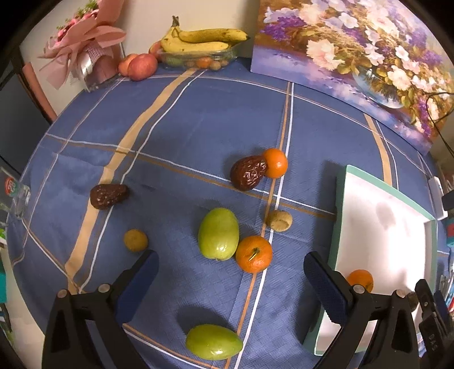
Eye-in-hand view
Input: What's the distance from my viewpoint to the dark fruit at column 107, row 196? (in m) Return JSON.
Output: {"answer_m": 0.172}
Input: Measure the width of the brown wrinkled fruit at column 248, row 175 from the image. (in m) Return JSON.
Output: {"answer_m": 0.042}
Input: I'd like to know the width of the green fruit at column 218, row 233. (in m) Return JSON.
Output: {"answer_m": 0.037}
